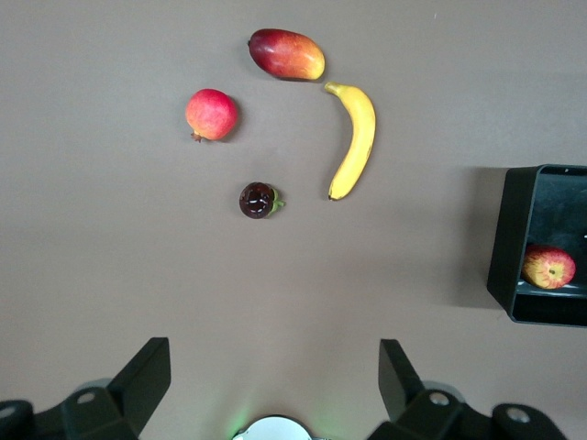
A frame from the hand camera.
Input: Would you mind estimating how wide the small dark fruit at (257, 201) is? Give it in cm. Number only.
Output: 6.7
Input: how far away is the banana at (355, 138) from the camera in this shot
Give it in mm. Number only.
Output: 568
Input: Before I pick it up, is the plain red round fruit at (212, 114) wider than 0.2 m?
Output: nope
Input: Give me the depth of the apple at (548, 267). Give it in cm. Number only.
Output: 55.4
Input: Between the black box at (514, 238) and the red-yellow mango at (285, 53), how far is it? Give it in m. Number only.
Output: 0.450
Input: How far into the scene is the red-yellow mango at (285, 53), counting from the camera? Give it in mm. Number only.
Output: 532
